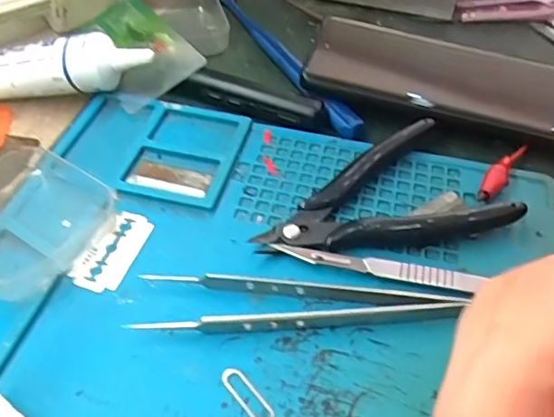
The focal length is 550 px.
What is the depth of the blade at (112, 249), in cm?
23.8
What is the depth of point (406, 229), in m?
0.254
